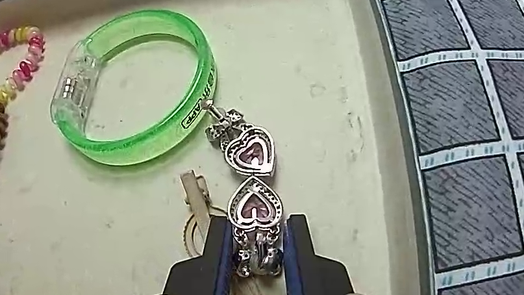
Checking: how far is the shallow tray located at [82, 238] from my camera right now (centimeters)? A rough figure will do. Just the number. 14
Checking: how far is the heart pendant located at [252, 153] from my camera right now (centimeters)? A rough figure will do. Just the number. 14
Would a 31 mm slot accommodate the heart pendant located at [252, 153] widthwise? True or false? True.
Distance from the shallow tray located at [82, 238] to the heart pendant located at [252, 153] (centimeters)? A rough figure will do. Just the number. 8
